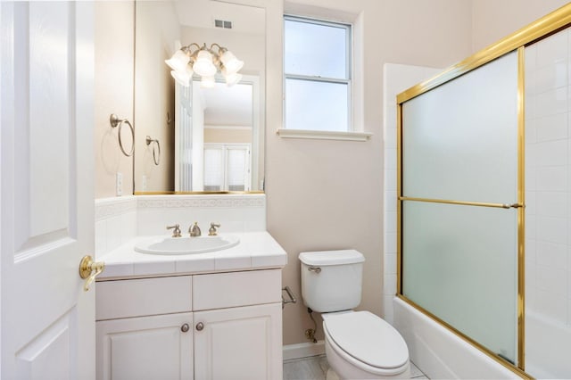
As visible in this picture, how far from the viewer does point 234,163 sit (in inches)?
65.8

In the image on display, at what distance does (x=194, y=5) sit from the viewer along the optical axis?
64.2 inches

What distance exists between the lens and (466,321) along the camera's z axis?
1.40 meters

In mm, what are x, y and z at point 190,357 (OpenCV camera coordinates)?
(-378, 665, 1054)

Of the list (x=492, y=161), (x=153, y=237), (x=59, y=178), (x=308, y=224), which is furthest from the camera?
(x=308, y=224)

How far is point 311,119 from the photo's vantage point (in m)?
1.92

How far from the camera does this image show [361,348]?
3.98ft

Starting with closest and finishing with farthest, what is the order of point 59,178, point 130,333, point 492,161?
point 59,178 → point 130,333 → point 492,161

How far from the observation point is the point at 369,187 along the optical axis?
6.17 feet

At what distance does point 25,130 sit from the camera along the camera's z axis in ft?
1.70

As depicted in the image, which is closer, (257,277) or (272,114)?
(257,277)

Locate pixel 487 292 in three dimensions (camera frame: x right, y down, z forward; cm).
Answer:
(100, 50, 131)

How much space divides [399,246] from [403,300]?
0.36 m

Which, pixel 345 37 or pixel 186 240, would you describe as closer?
pixel 186 240

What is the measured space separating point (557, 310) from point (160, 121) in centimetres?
247

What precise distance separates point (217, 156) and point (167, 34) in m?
0.78

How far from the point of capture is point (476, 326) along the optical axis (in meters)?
1.34

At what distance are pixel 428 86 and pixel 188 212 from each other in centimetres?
166

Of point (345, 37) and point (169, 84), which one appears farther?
point (345, 37)

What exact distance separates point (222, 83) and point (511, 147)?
1.57 meters

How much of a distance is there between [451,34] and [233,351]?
8.49 ft

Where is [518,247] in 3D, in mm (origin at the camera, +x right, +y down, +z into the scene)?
(1034, 255, 1175)

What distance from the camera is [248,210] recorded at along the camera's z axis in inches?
66.0
